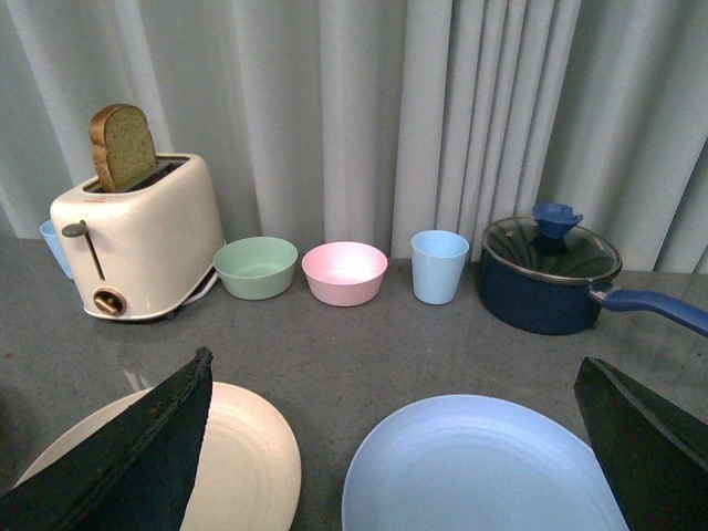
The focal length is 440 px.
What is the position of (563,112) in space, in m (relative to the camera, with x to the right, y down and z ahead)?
(0.284, -0.216, 0.594)

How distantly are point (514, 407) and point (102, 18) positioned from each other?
0.709m

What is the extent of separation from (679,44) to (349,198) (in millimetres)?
461

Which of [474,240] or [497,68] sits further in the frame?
[474,240]

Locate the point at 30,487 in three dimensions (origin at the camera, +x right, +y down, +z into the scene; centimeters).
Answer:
(-4.6, 3.1, 6.2)

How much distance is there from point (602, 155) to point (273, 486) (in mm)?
574

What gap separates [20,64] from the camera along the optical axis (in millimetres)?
621

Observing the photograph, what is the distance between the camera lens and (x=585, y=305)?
51.8 cm

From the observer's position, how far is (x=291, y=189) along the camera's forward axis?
67.7 centimetres

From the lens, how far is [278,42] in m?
0.566

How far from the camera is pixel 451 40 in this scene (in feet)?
1.767

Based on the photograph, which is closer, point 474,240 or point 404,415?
point 404,415

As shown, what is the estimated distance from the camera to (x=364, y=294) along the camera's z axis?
587 millimetres

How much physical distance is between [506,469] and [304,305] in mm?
317

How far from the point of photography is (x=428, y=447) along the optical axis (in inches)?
15.55

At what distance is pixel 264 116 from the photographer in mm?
604

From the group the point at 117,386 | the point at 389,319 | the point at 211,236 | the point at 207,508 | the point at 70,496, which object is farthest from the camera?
the point at 211,236

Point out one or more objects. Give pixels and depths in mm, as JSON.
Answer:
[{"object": "cream plate", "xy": [239, 464], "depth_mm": 376}, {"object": "dark blue lidded pot", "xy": [549, 274], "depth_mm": 501}, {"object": "light blue plate", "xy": [481, 470], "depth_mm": 380}]
